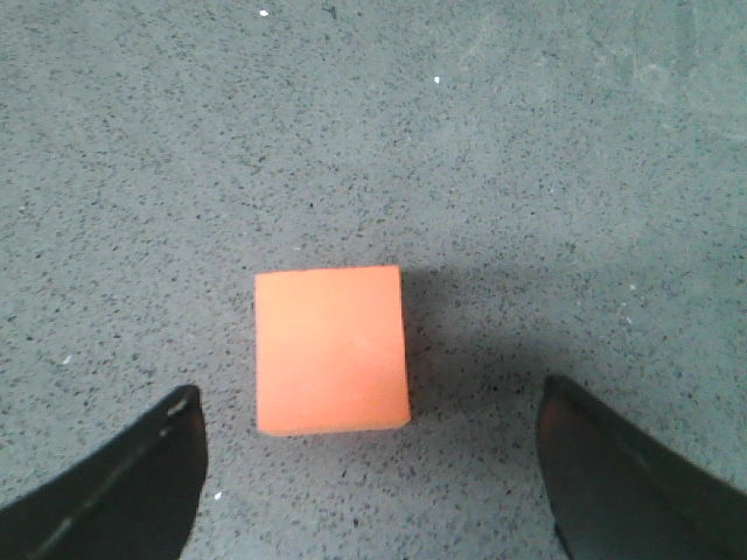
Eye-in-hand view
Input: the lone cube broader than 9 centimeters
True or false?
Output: false
